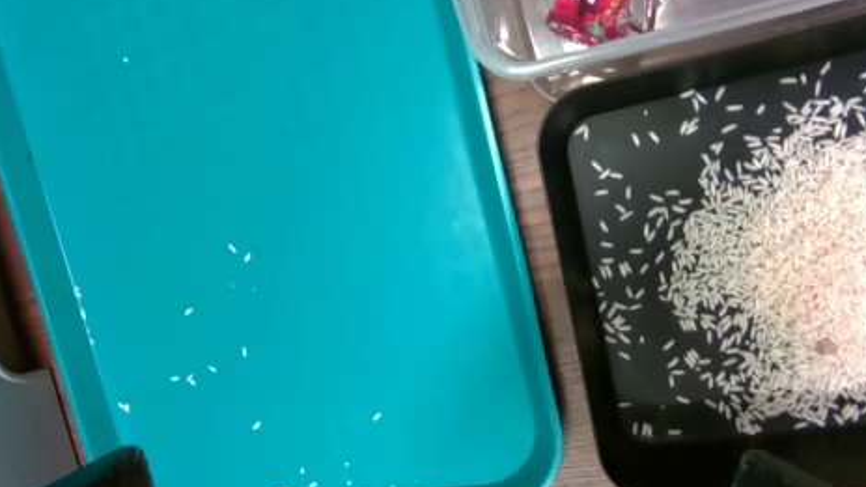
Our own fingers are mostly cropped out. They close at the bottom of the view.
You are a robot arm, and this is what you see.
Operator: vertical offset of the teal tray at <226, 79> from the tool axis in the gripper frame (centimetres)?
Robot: Up: 2.4 cm
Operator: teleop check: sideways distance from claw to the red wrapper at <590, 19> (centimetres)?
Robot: Right: 6.5 cm
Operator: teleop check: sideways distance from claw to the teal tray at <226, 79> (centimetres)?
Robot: Left: 11.9 cm
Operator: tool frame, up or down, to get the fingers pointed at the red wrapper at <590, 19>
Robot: Up
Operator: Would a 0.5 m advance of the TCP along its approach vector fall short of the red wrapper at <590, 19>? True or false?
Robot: False
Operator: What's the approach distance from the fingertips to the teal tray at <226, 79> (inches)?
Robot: 10.7 in
